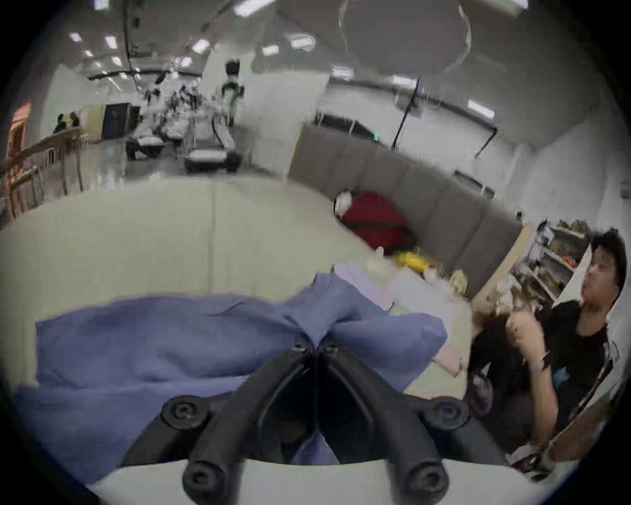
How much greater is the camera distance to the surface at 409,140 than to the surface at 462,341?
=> 492.3 centimeters
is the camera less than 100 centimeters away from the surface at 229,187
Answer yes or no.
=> Yes
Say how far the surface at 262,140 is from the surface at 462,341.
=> 323.4 centimeters
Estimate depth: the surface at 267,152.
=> 259.1 centimeters
